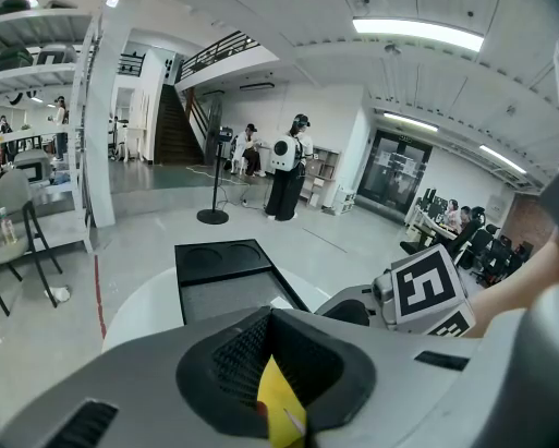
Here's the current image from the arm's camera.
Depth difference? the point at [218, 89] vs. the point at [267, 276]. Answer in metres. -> 3.87 m
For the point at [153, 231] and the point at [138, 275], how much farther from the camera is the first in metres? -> 0.49 m
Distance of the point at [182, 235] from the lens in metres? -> 1.57 m
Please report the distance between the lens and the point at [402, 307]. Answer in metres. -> 0.13 m
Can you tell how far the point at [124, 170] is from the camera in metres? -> 2.09 m
